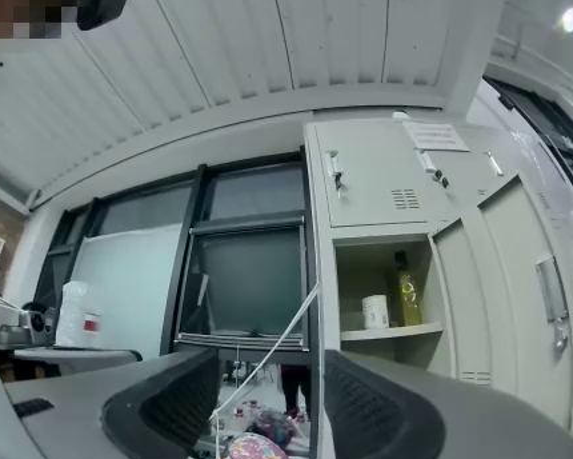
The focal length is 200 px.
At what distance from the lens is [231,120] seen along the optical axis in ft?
5.13

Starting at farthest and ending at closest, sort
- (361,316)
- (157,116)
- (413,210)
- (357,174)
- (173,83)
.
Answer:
(157,116) → (173,83) → (361,316) → (357,174) → (413,210)

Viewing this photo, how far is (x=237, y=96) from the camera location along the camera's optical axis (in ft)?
5.18

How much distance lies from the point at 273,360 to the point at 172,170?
1.93 meters

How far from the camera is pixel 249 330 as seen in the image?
1.22 meters

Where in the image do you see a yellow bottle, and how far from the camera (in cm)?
(407, 288), 48.3 cm

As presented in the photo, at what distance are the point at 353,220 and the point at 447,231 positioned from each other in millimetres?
226

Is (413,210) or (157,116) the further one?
(157,116)

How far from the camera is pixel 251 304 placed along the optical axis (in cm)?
128.8

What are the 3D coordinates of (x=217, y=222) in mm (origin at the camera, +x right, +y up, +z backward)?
(-510, 60, -1445)

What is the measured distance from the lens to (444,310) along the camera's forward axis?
392 millimetres

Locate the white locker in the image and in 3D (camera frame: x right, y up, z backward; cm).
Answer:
(444, 264), at (37.4, -7.4, -41.0)

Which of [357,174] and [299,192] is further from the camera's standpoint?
[299,192]

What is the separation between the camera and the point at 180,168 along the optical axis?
182.8 centimetres

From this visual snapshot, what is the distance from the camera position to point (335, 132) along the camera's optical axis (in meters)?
0.68

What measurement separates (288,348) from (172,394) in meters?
1.10

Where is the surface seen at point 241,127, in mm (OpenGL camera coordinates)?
(-352, 845, -1552)

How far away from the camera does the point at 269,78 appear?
146.4 centimetres

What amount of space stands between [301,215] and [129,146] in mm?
1942

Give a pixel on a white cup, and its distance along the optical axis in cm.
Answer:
(373, 311), 45.4 cm
